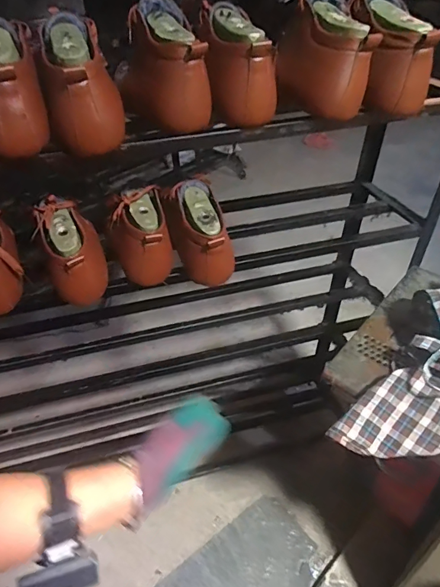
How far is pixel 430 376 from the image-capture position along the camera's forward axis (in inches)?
21.74

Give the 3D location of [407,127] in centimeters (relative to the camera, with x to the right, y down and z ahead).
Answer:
(110.0, -98.0, 244.7)

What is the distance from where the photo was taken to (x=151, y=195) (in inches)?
25.76

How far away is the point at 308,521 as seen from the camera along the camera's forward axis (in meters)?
1.135

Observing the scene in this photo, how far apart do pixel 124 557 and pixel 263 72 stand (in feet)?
3.905

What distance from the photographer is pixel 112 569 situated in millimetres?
1070

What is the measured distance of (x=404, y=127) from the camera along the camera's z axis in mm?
2452

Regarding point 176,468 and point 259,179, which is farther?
point 259,179

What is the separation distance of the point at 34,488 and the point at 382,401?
430 millimetres

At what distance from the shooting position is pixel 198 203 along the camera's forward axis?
635 mm

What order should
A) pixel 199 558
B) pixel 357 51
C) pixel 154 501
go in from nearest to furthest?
pixel 154 501, pixel 357 51, pixel 199 558

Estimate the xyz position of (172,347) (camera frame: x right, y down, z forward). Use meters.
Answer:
(-0.182, 0.204, 1.550)

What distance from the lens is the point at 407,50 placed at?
0.518 m

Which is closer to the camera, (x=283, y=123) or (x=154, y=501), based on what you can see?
(x=154, y=501)

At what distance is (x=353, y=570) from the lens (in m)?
1.019

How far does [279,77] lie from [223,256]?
0.983ft

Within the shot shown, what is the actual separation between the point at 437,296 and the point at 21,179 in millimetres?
598

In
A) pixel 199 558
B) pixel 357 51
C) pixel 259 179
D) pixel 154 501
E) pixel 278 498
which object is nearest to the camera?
pixel 154 501

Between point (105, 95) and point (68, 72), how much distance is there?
0.056m

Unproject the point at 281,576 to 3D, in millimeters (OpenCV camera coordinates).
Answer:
(153, 706, 1036)

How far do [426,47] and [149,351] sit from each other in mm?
1275

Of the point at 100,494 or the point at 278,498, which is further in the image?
the point at 278,498

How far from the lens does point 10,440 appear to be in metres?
0.998
